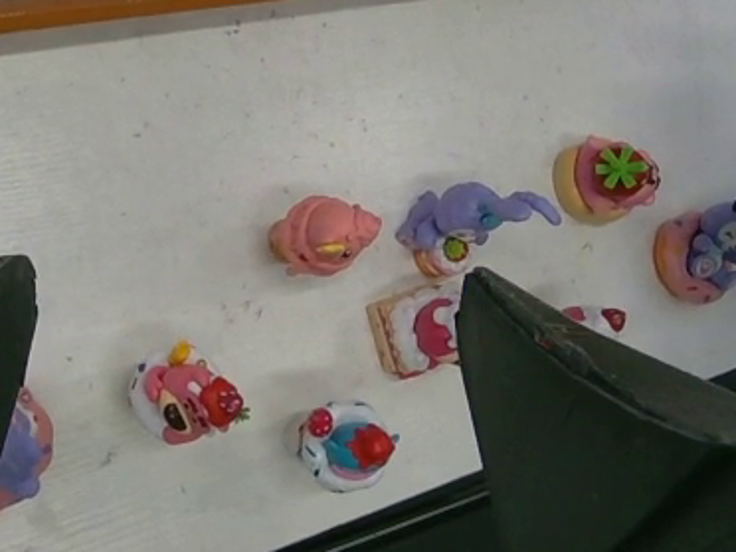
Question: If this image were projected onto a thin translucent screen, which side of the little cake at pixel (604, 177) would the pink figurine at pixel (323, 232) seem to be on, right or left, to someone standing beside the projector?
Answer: Left

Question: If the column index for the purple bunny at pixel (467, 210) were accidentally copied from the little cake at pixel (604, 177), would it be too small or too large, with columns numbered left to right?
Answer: Too large

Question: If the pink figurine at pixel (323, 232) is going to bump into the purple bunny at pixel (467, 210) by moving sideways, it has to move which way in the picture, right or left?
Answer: Right

